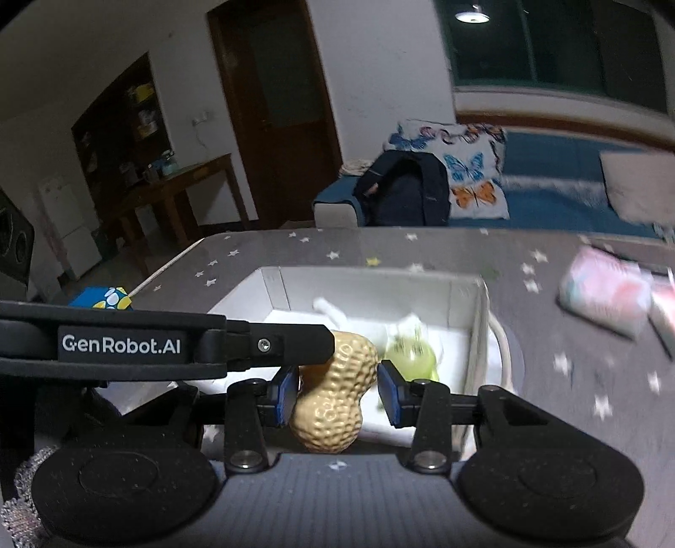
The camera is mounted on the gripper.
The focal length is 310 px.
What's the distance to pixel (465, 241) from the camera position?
That's 49.9 cm.
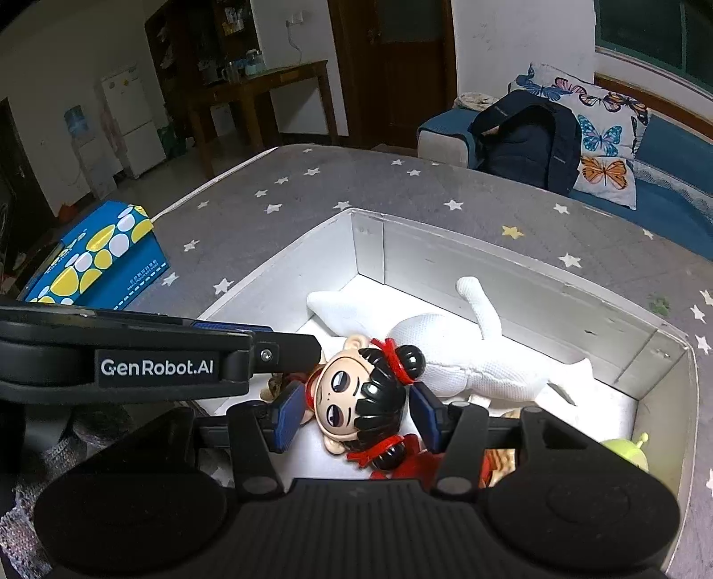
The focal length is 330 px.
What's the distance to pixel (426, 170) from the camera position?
That's 45.4 cm.
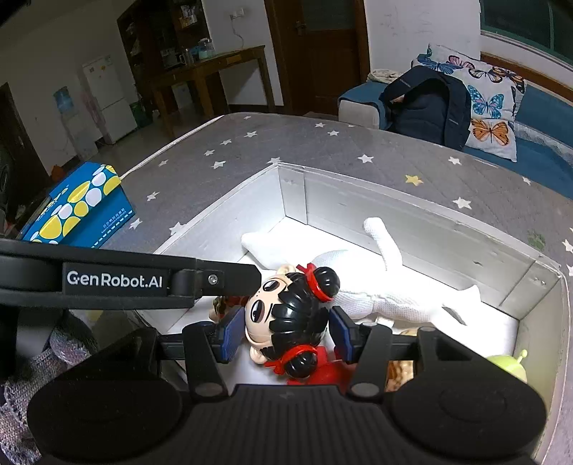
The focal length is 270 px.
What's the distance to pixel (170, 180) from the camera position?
That's 42.0 cm.
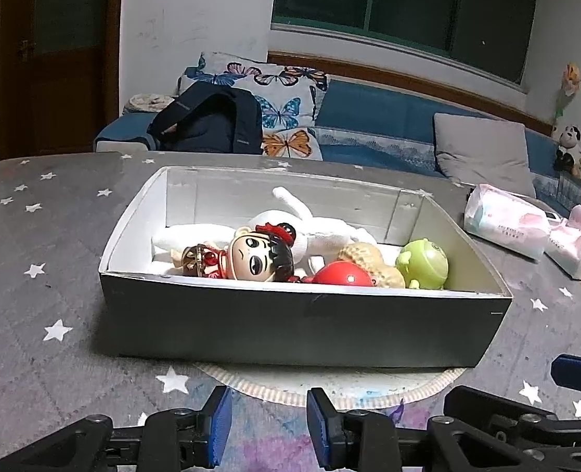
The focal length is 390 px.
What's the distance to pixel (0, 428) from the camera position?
That's 16.6 cm.
